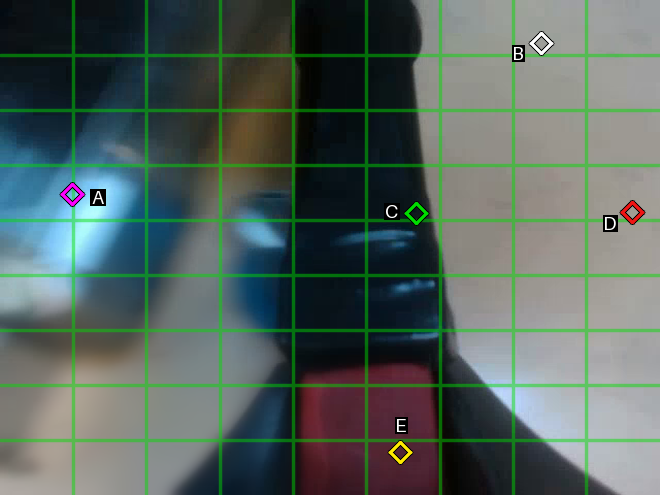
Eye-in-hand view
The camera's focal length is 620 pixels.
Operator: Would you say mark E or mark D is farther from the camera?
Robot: mark D
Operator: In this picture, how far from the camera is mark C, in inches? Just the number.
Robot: 4.0
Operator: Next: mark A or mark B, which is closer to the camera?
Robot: mark A
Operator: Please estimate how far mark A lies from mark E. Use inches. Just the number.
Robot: 6.9
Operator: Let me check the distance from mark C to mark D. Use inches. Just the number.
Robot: 7.9
